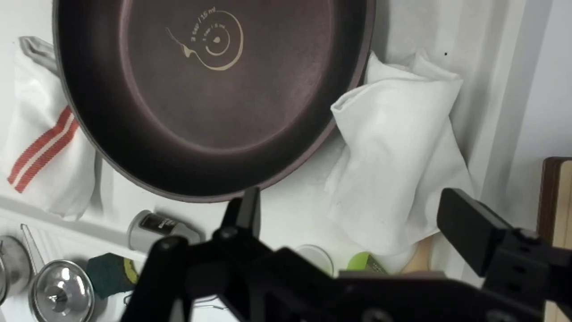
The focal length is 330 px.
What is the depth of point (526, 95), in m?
0.253
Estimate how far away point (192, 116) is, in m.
0.353
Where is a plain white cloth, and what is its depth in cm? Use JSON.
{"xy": [400, 162], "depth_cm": 23.7}
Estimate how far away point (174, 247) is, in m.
0.101
